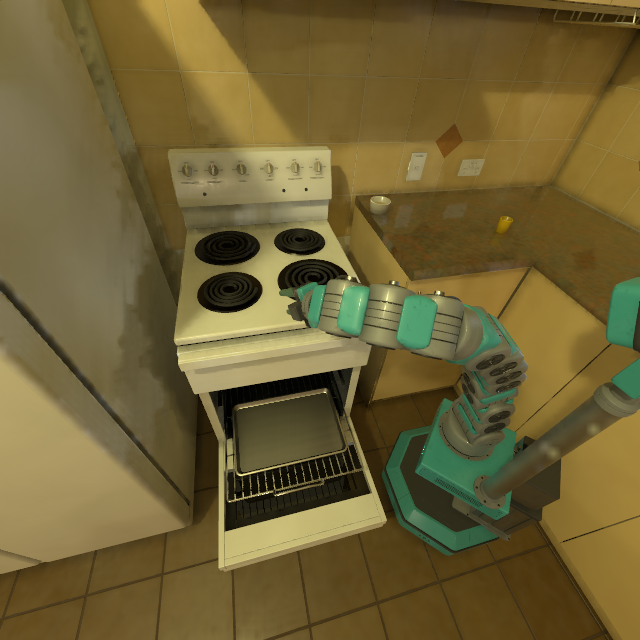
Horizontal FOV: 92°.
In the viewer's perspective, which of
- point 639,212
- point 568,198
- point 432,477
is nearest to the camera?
point 432,477

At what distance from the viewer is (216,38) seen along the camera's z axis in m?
0.92

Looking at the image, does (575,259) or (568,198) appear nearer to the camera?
(575,259)

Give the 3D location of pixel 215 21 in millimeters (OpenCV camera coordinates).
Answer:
(-306, -873, 897)

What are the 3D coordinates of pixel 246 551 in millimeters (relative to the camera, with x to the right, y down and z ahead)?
(-223, 702, 930)

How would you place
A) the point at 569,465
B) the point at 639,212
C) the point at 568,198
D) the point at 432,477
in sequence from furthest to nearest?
the point at 568,198 > the point at 639,212 > the point at 569,465 > the point at 432,477

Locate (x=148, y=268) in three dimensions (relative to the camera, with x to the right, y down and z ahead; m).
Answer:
(-0.597, -0.179, 1.067)

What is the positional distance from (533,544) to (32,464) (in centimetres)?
167.5

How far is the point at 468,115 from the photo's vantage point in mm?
1251

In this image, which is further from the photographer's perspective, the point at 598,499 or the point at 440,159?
the point at 440,159

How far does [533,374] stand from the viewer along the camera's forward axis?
3.822ft

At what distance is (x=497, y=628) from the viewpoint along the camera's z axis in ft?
3.45

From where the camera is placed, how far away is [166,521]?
3.376 ft

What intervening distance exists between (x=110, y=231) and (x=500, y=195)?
159.7 centimetres

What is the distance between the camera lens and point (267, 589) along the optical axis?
1.09 m

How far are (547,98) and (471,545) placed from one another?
1.79 m

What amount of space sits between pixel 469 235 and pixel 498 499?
88.4 centimetres

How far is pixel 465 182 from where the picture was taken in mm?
1461

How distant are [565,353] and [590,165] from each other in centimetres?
98.1

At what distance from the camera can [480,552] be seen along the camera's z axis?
3.945ft

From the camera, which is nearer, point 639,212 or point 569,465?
point 569,465

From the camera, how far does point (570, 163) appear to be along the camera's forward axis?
4.848 ft

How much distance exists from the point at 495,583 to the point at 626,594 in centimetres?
37.5
